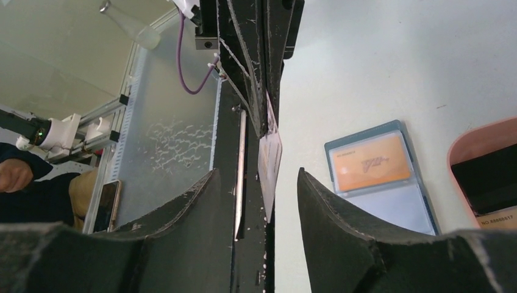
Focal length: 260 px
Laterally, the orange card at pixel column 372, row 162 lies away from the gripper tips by 5.6 inches to the right.
